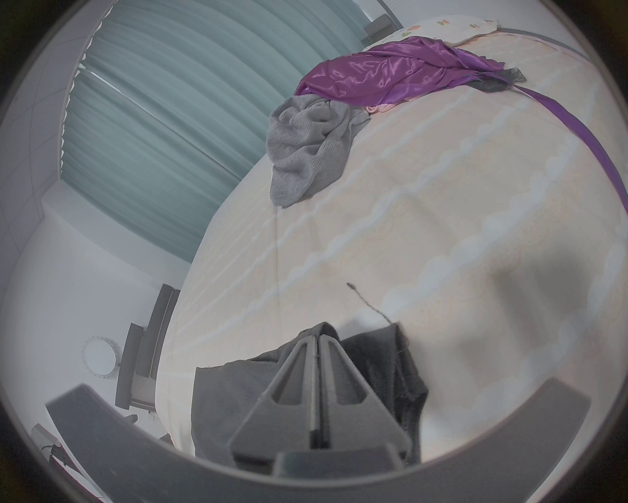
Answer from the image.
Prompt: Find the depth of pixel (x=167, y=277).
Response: 1840 mm.

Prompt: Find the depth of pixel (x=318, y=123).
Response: 203 mm.

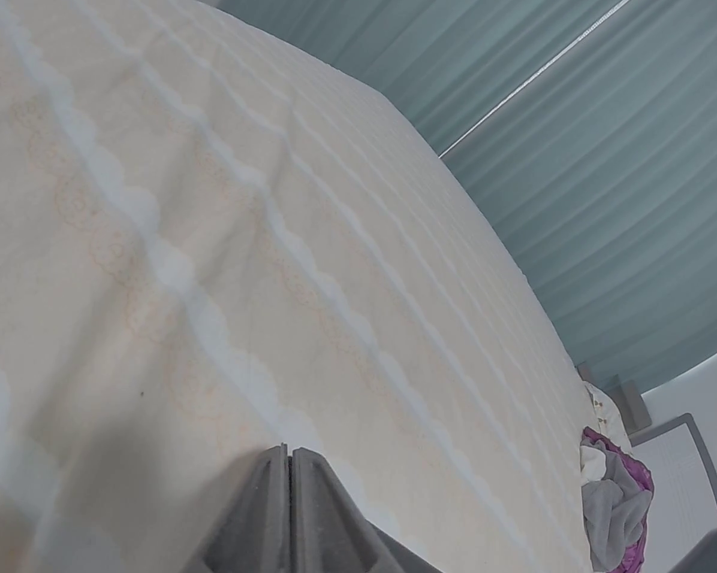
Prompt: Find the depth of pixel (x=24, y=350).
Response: 51 mm.

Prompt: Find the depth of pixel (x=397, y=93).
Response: 1384 mm.

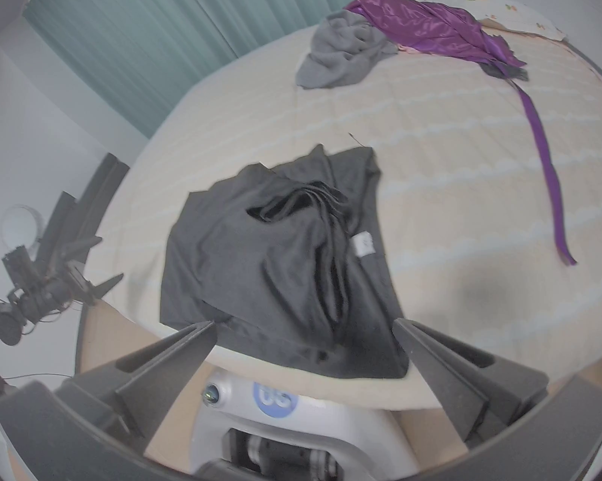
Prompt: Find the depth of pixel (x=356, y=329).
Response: 143 mm.

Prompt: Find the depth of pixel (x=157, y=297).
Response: 277 mm.

